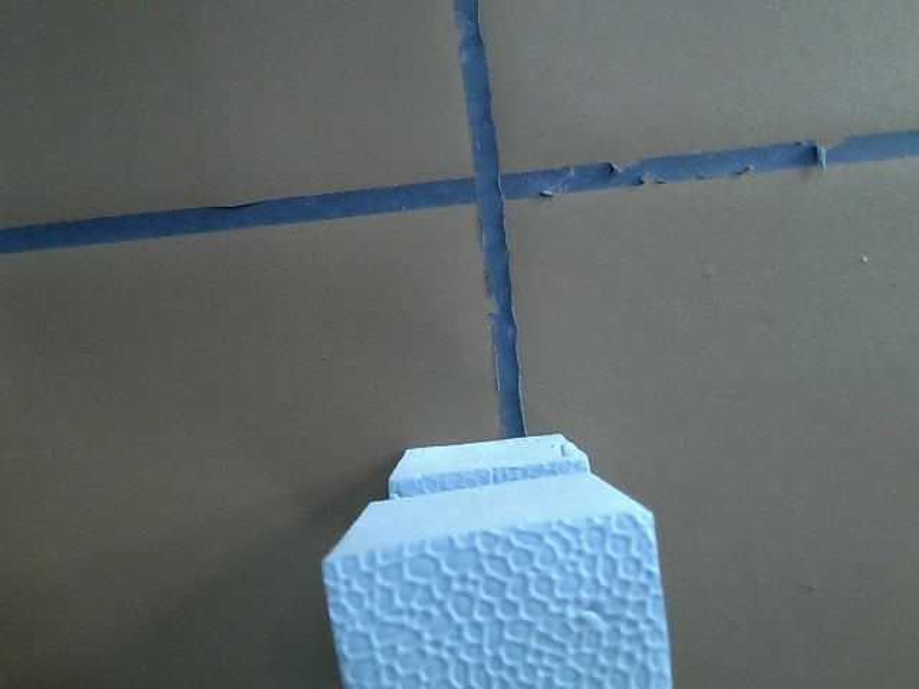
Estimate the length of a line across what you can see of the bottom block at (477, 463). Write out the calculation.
True span ~ 5.8 cm
Endpoints: (391, 475), (580, 450)
Span in the image = sqrt((580 - 391)**2 + (475 - 450)**2) = 191 px
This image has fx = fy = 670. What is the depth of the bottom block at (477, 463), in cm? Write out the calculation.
Distance from the camera = focal length * true span / span in the image = 670 * 5.8 / 191 = 20.3 cm
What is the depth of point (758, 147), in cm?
25.4
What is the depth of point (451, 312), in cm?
25.5
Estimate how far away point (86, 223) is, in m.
0.254
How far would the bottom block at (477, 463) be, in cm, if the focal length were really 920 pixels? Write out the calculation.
Distance from the camera = focal length * true span / span in the image = 920 * 5.8 / 191 = 27.9 cm
